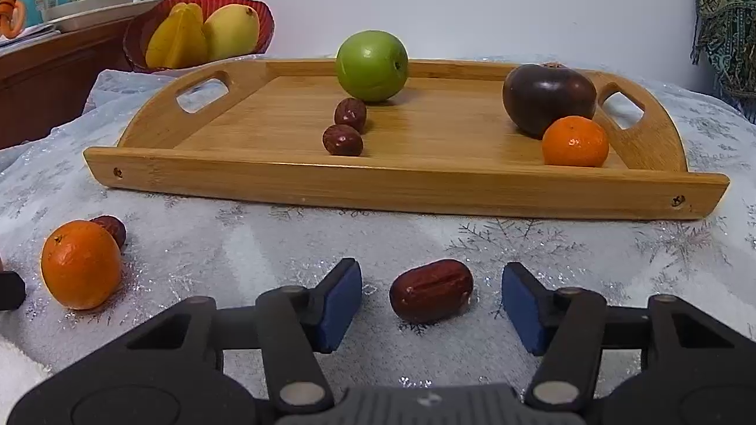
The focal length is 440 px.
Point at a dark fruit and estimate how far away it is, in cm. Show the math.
Pixel: (538, 96)
Edge pixels: (506, 111), (588, 79)
Span in the image = √((588 - 506)² + (111 - 79)²) = 88 px
Real span ≈ 5.9 cm
Distance from the camera = focal length · real span / span in the image = 440 · 5.9 / 88 = 29.5 cm
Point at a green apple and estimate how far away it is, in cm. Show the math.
Pixel: (372, 59)
Edge pixels: (336, 66), (407, 66)
Span in the image = 407 - 336 = 71 px
Real span ≈ 5.6 cm
Distance from the camera = focal length · real span / span in the image = 440 · 5.6 / 71 = 34.7 cm
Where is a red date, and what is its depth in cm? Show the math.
Pixel: (428, 293)
Edge pixels: (391, 306), (472, 279)
Span in the image = √((472 - 391)² + (306 - 279)²) = 85 px
Real span ≈ 3.1 cm
Distance from the camera = focal length · real span / span in the image = 440 · 3.1 / 85 = 16.0 cm
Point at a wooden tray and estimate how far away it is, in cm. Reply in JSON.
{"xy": [443, 148], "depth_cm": 27.2}
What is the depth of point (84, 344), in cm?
12.7
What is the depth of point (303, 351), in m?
0.070
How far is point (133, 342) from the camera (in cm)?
6.4
